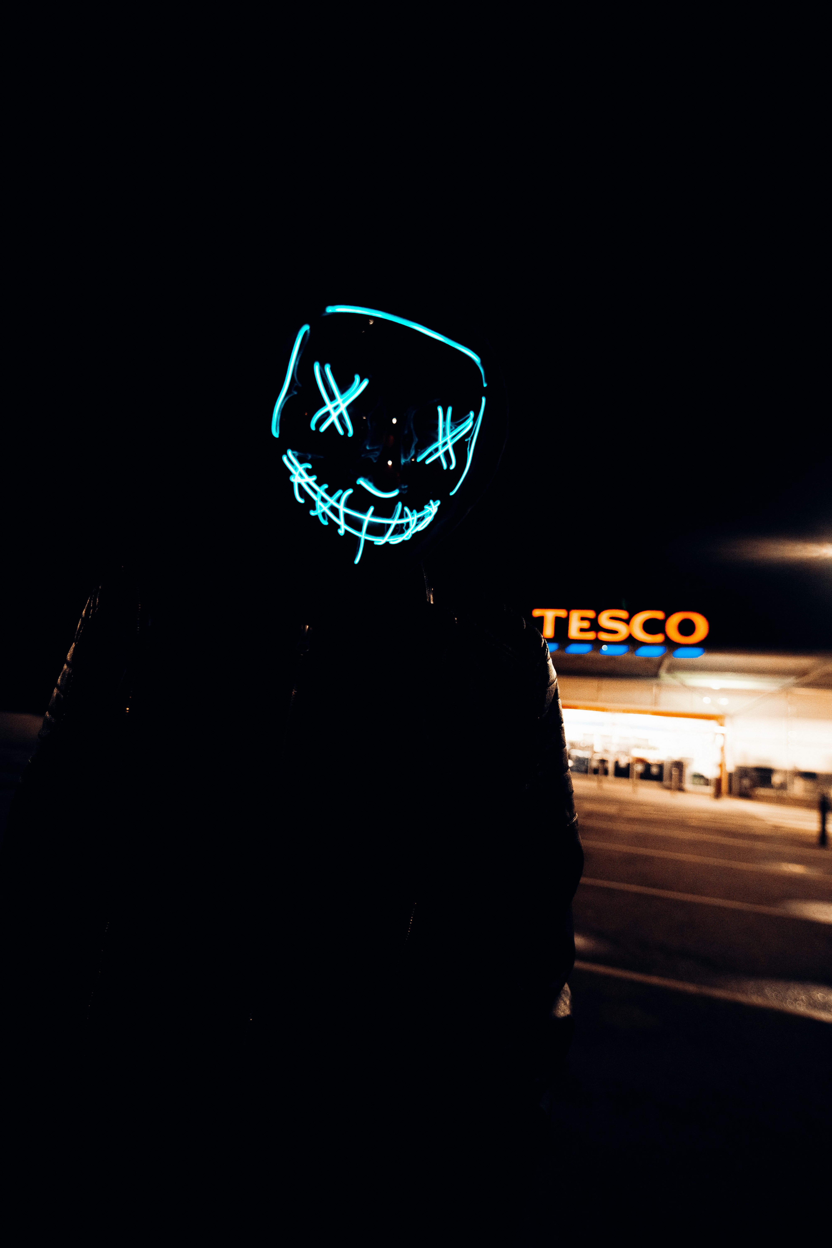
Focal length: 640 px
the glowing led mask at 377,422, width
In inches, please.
The glowing led mask at 377,422 is approximately 6.4 in in width.
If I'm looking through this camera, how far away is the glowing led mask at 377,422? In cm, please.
The z-distance from the camera to the glowing led mask at 377,422 is 49.0 cm.
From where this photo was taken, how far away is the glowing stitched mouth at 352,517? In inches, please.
From the viewpoint of this photo, the glowing stitched mouth at 352,517 is 19.7 in away.
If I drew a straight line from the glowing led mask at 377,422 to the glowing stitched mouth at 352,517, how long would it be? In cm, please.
The estimated distance from the glowing stitched mouth at 352,517 to the glowing led mask at 377,422 is 7.5 cm.
